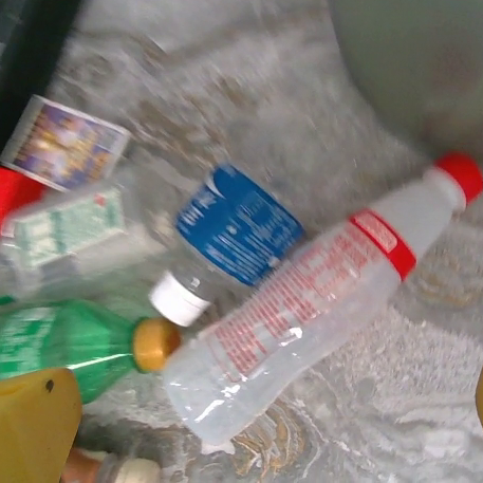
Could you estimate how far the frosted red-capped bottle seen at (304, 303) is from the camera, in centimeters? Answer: 20.3 cm from the camera.
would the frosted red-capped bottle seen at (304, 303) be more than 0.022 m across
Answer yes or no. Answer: Yes.
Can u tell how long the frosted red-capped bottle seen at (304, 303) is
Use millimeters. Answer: Maybe 204 mm.
